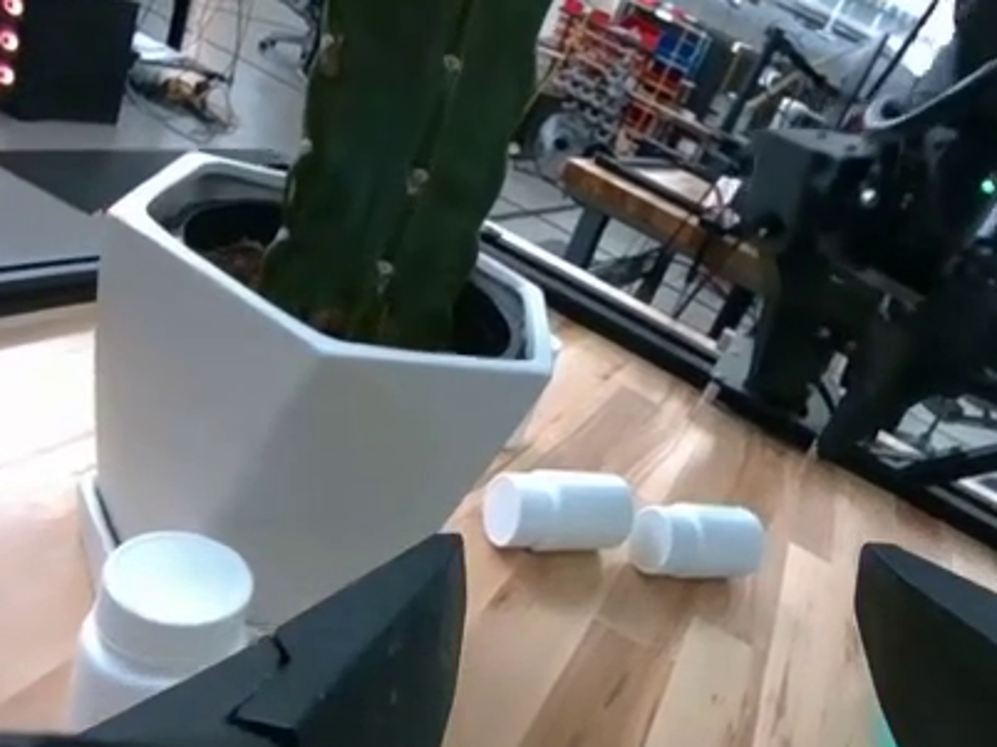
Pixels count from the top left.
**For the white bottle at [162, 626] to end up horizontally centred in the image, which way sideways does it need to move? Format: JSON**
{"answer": "right"}

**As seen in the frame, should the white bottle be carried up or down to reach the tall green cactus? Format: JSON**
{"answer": "up"}

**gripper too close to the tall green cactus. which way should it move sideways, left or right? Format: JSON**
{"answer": "right"}

